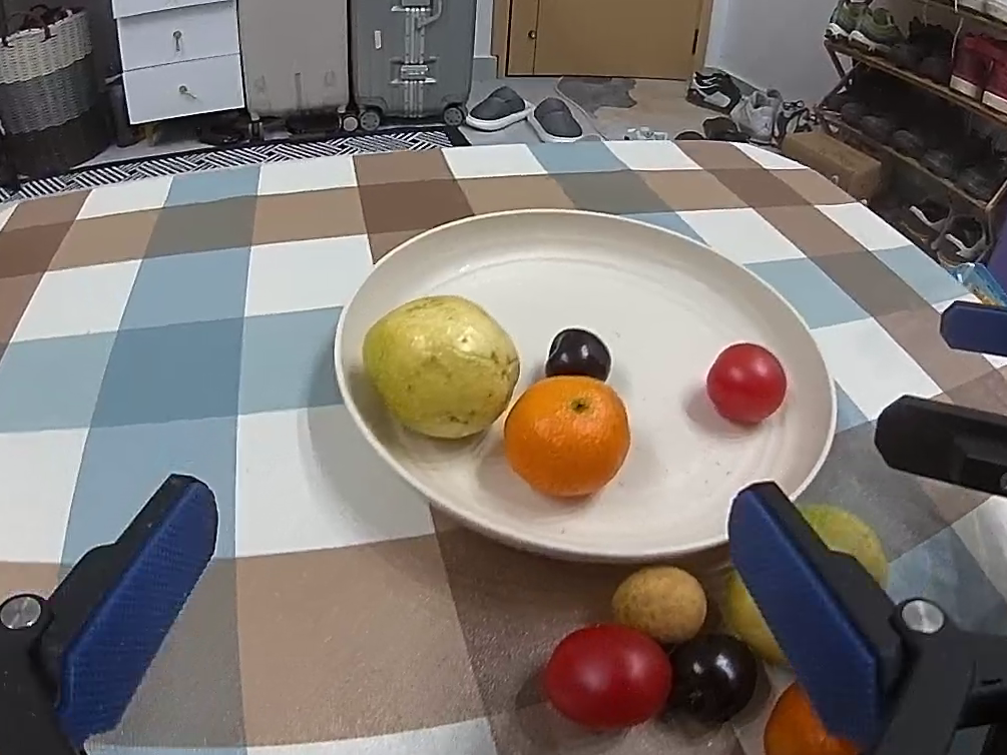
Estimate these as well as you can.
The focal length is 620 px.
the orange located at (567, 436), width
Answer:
around 4.1 centimetres
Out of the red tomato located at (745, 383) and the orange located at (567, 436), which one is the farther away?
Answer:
the red tomato
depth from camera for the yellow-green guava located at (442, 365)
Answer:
around 19.1 centimetres
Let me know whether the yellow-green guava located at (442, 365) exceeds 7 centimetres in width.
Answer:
no
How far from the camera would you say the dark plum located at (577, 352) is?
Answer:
around 22.9 centimetres
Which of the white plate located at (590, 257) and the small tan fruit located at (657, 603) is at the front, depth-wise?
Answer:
the small tan fruit
